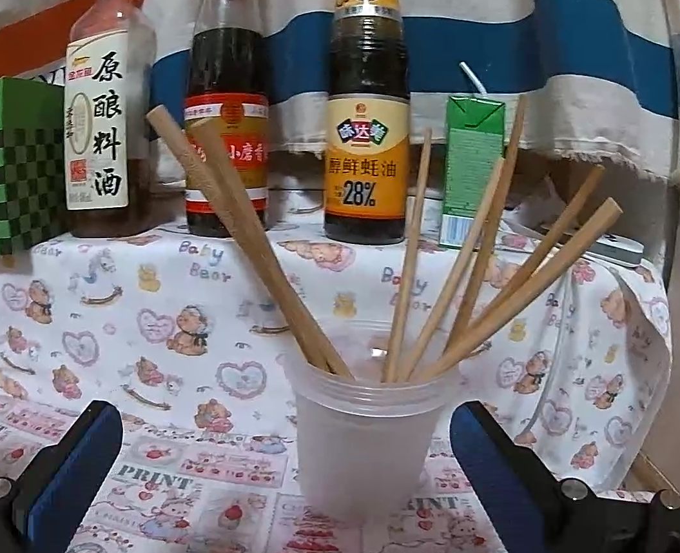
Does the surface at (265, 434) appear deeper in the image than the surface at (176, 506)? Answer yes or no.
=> Yes
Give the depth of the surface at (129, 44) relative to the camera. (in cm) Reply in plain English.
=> It's about 22.7 centimeters away.
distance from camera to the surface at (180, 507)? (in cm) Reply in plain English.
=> Approximately 19.7 centimeters.
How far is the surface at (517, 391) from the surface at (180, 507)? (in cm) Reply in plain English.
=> I'd say 25.9 centimeters.
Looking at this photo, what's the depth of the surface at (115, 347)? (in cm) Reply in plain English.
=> It's about 25.6 centimeters away.
